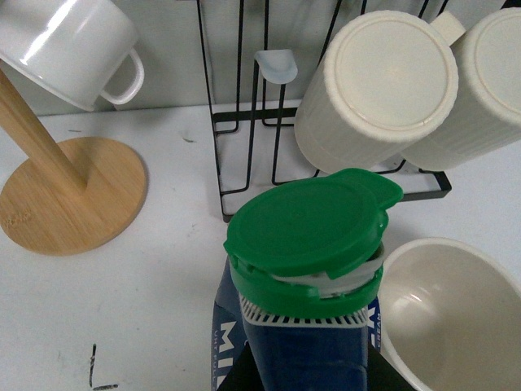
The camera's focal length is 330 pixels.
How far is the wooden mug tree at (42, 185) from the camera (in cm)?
30.4
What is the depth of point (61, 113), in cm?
35.6
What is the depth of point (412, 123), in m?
0.171
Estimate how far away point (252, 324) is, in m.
0.061
